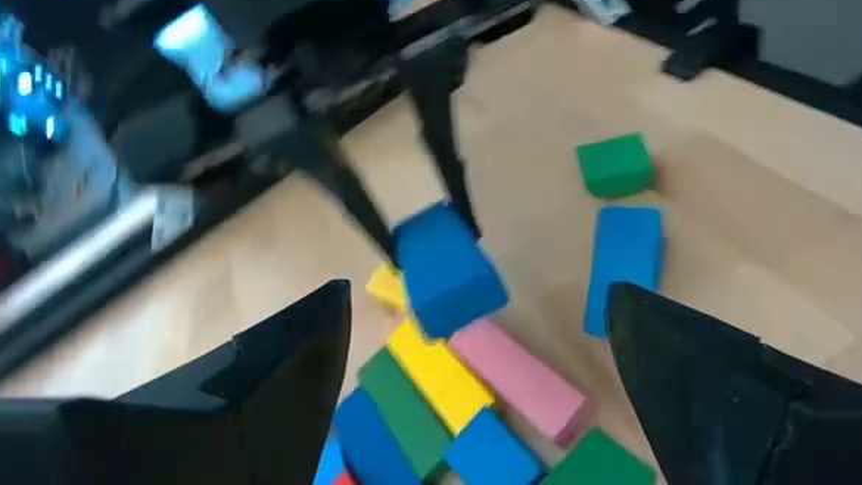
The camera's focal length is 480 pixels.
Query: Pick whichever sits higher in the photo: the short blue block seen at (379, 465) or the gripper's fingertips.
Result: In the photo, the gripper's fingertips appear higher than the short blue block seen at (379, 465).
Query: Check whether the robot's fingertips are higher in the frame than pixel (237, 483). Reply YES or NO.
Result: YES.
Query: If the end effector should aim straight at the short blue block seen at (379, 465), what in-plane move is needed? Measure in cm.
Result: Approximately 3.9 cm left and 12.8 cm down.
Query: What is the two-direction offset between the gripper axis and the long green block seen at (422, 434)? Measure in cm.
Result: It's 1.9 cm left and 11.3 cm down in the gripper's frame.
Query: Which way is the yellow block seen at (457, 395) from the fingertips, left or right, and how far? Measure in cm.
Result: My estimate is 0.2 cm left.
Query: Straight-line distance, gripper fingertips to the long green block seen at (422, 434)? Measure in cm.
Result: That's about 14.0 cm.
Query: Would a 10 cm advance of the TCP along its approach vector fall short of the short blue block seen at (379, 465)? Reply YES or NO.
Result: NO
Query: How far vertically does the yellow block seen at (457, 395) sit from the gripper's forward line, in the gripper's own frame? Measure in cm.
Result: That's 9.8 cm down, gripper frame.
